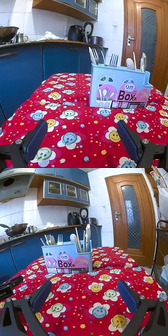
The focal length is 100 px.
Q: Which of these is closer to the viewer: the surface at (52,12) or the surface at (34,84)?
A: the surface at (34,84)
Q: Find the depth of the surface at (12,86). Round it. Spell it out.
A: fifty-two centimetres
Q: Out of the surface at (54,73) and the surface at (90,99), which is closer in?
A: the surface at (90,99)
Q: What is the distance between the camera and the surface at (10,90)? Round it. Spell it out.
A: fifty-one centimetres
